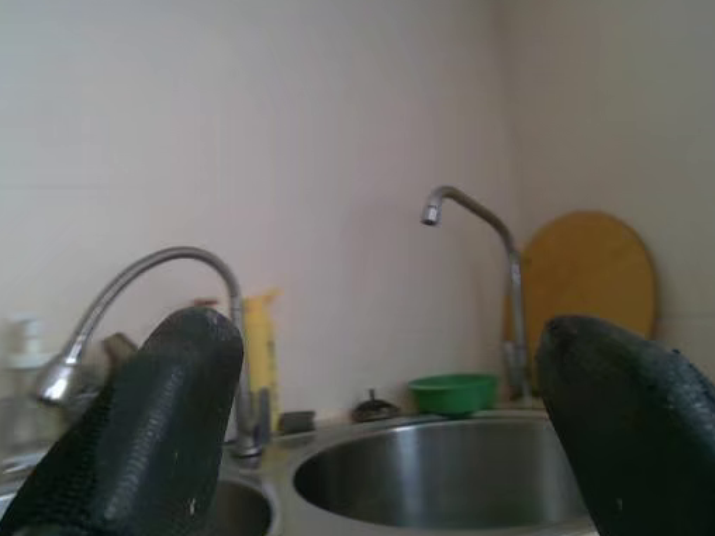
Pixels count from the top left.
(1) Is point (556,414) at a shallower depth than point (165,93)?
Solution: Yep
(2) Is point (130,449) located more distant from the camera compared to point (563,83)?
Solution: Nope
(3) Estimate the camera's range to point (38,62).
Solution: 0.802 meters
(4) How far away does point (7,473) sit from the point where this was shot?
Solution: 0.644 meters
